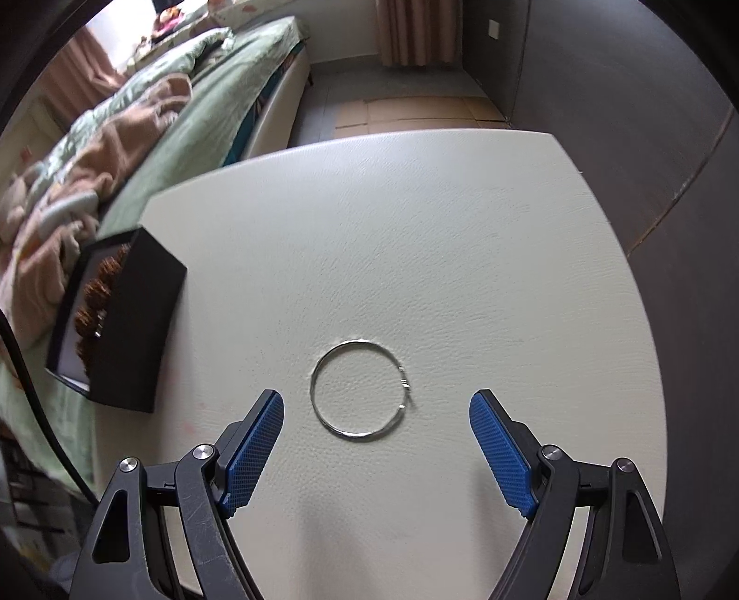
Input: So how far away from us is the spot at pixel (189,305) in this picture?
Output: Looks like 18 cm.
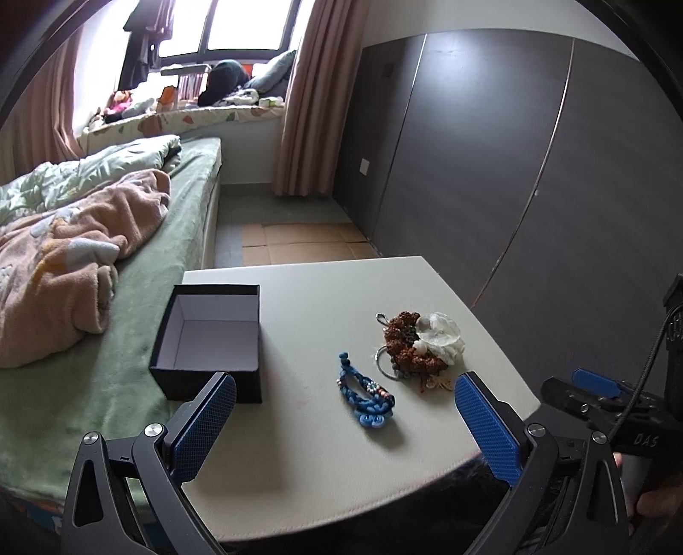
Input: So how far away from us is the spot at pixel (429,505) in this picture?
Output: Looks like 49 cm.
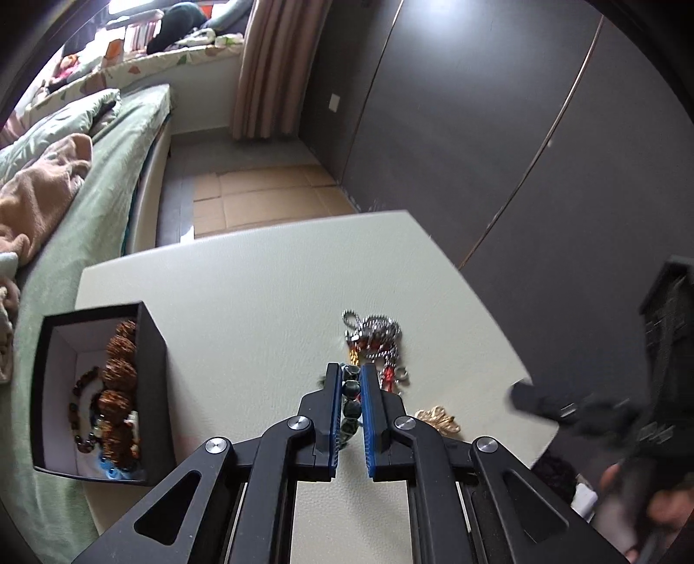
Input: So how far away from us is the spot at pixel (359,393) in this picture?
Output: Looks like 11 cm.
